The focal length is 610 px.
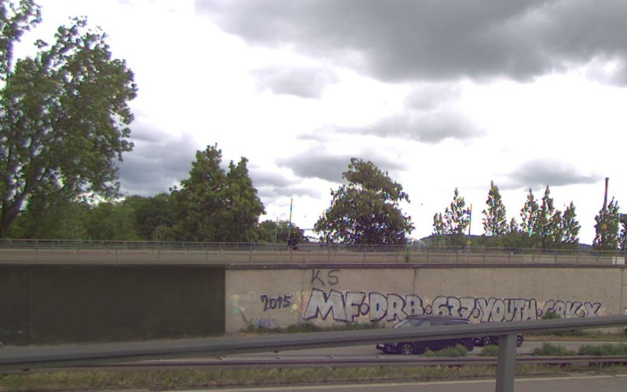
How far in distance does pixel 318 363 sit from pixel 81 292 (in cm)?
1562

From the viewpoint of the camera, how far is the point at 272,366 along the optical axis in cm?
1999

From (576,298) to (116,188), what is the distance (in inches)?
1433

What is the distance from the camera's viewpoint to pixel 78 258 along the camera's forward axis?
123 feet

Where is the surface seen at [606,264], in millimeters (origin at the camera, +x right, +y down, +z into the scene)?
(24729, 5498, 49156)

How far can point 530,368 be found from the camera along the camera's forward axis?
2407 centimetres

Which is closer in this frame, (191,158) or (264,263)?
(264,263)

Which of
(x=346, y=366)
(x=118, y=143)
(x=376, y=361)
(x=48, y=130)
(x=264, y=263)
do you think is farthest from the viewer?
(x=118, y=143)

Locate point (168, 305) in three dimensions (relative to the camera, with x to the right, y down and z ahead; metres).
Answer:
(-7.60, 5.66, 33.14)

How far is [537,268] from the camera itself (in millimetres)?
45326

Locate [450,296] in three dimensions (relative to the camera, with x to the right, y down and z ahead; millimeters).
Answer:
(9471, 6636, 41274)

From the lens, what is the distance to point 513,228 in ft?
232

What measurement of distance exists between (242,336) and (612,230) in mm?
49563

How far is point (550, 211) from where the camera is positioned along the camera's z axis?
6981cm

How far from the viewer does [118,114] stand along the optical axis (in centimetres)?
4790

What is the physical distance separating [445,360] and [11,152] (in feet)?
107

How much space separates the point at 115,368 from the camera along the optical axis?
18286 millimetres

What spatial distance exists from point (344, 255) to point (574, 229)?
30066 millimetres

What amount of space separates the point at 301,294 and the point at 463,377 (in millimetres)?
15853

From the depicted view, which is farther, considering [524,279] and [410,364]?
[524,279]

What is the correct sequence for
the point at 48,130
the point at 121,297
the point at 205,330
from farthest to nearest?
the point at 48,130 > the point at 121,297 > the point at 205,330

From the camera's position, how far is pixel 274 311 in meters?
35.6
